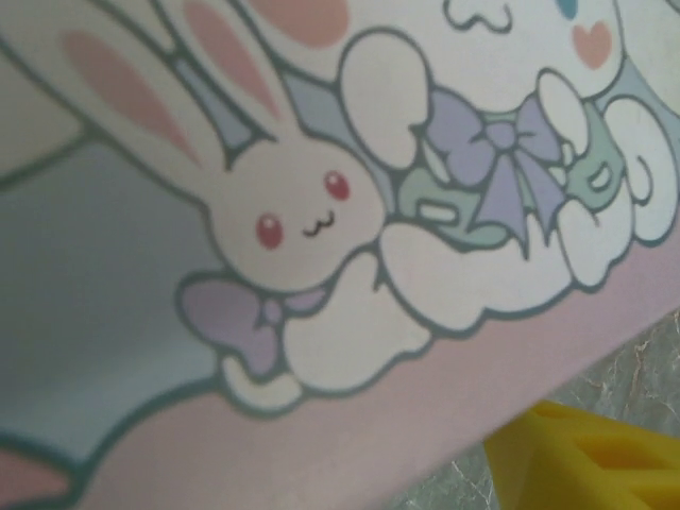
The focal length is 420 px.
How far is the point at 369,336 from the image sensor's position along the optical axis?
32 mm

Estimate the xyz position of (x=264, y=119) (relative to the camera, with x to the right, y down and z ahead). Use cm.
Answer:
(-0.5, -1.0, 3.0)

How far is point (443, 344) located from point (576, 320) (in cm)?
2.1

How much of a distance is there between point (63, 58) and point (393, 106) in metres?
0.024

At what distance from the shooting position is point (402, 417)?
3.3 centimetres

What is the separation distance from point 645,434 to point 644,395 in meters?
0.167

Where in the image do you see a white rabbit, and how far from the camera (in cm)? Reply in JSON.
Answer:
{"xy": [303, 213], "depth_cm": 3.0}

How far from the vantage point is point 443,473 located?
0.132 m

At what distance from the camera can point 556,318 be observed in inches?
1.78

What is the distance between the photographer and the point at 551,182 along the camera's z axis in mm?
47

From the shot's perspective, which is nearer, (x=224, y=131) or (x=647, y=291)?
(x=224, y=131)

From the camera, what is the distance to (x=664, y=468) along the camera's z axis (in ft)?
0.200

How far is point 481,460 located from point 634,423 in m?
0.105

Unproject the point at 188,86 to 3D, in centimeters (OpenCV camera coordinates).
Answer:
(-1.0, -1.1, 2.7)

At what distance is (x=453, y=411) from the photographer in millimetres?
36

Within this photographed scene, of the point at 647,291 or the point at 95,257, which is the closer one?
the point at 95,257

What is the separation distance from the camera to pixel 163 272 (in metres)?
0.025
